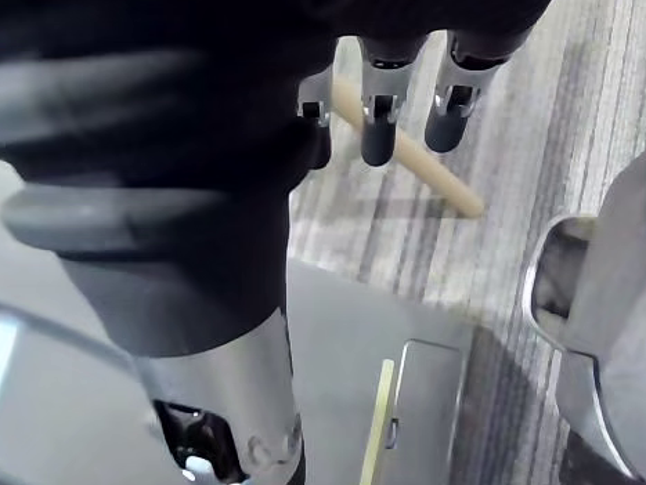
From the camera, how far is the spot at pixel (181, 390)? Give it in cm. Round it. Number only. 6
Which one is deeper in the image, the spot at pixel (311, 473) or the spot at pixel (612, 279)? spot at pixel (311, 473)
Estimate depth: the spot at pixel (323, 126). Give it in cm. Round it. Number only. 15
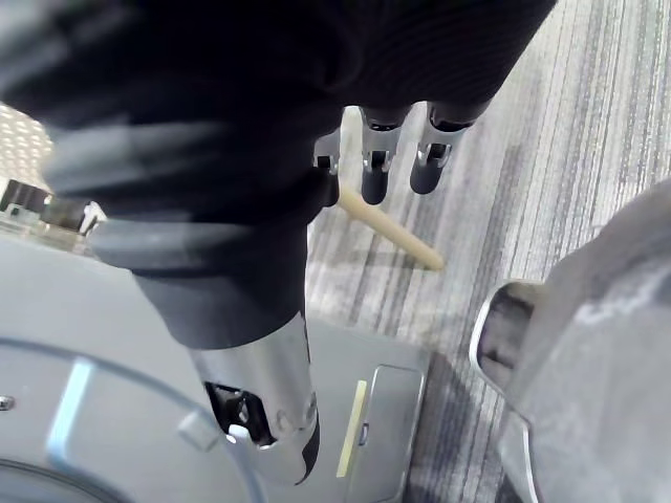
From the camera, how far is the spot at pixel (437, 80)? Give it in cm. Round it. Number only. 7
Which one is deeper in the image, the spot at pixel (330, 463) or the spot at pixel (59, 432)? spot at pixel (330, 463)
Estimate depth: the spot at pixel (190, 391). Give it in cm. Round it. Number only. 22
